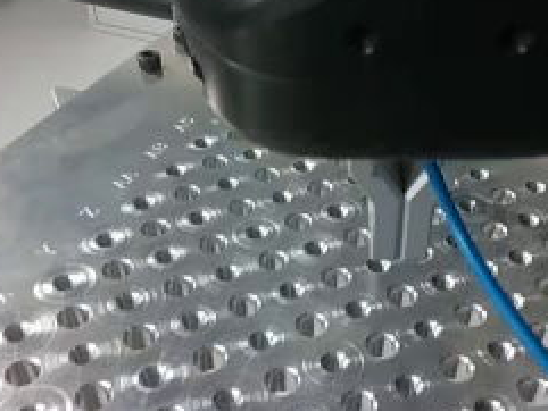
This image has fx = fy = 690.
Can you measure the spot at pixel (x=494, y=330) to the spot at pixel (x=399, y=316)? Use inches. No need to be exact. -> Best guess: 1 inch.
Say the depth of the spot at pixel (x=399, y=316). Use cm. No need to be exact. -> It's 19 centimetres away.
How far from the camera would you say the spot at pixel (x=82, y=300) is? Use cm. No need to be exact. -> 20 centimetres, roughly.
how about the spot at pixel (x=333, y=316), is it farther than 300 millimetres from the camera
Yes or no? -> No.
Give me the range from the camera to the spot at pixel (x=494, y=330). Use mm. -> That's 190 millimetres.
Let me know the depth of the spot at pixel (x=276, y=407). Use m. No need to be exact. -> Depth: 0.17 metres.
